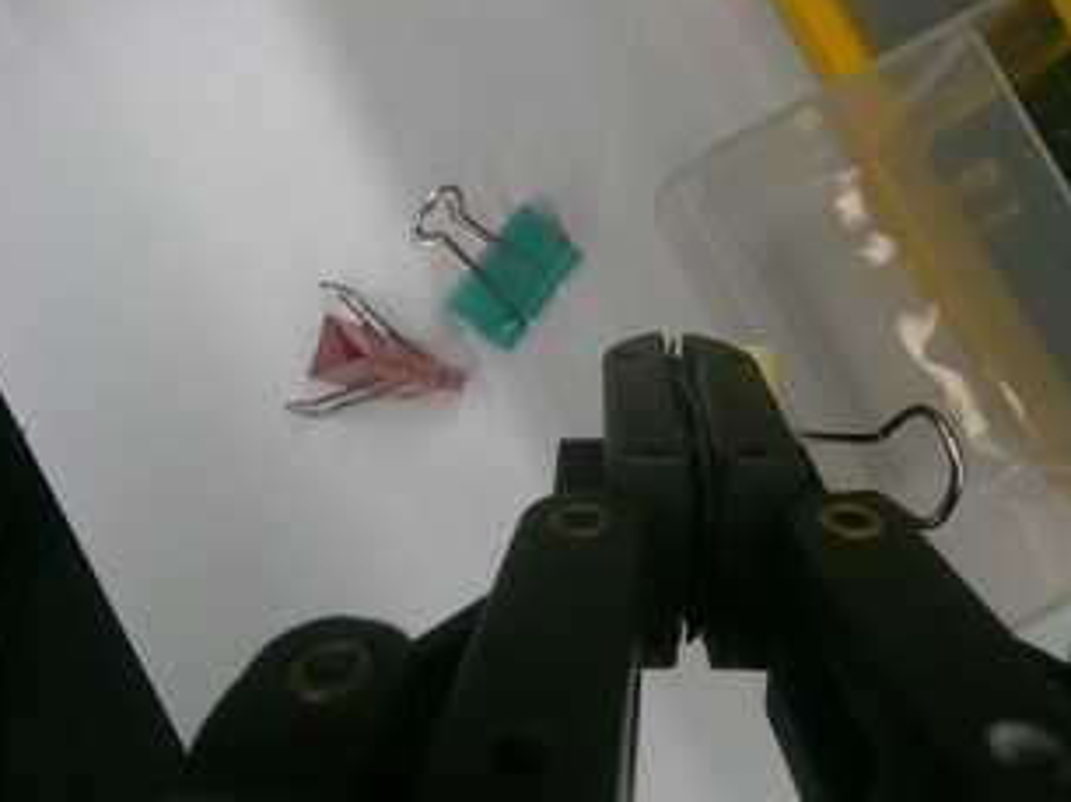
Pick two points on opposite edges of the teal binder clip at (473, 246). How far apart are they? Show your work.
Real size ~ 5.5 cm
Opposite edges: (421, 208), (545, 299)
Size in the image = sqrt((545 - 421)**2 + (299 - 208)**2) = 154 px
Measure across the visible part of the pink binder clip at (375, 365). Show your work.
Real size ~ 4.6 cm
Opposite edges: (316, 348), (460, 390)
Size in the image = sqrt((460 - 316)**2 + (390 - 348)**2) = 150 px
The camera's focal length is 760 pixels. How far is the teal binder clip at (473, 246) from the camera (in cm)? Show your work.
Depth = focal length * real size / size in the image = 760 * 5.5 / 154 = 27.1 cm
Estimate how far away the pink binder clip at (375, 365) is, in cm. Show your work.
Depth = focal length * real size / size in the image = 760 * 4.6 / 150 = 23.3 cm
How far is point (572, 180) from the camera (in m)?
0.266
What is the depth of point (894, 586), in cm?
6.4
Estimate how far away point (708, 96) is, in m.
0.267
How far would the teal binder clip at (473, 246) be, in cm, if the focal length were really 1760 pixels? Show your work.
Depth = focal length * real size / size in the image = 1760 * 5.5 / 154 = 62.9 cm
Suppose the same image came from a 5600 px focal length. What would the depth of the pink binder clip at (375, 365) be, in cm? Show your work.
Depth = focal length * real size / size in the image = 5600 * 4.6 / 150 = 171.7 cm
